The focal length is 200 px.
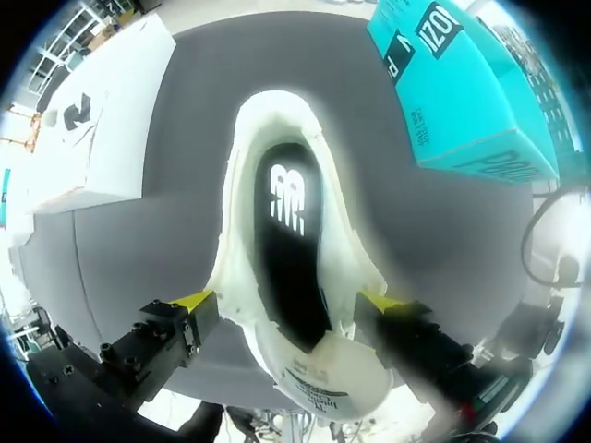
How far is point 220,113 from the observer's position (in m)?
0.20

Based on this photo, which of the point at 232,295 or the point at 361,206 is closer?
the point at 232,295

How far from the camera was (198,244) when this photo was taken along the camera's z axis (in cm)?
20.6

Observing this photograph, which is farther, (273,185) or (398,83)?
(398,83)

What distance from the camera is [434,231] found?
209mm

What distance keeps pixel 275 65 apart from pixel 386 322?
29.2 cm

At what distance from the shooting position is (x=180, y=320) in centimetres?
6.5

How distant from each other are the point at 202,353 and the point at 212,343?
1.19 inches

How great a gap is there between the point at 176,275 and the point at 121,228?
0.12m

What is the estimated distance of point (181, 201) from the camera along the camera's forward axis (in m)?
0.20

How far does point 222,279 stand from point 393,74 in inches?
12.63

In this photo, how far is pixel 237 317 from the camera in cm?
11.9

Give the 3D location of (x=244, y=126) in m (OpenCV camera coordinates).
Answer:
(-0.027, -0.057, 0.104)

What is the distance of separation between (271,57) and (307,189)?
0.21 metres

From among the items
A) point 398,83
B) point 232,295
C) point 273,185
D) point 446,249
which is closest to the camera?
point 232,295

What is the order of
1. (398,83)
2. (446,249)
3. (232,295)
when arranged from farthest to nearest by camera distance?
(446,249), (398,83), (232,295)

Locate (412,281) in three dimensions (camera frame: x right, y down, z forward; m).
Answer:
(0.161, 0.077, 0.211)

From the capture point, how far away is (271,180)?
161 mm

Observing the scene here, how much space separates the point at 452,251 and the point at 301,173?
0.25 m

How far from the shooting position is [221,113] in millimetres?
200

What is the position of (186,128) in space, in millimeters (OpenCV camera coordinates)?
(-130, -118, 200)

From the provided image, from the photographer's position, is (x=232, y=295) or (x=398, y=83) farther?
(x=398, y=83)

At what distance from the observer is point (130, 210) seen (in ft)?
0.67
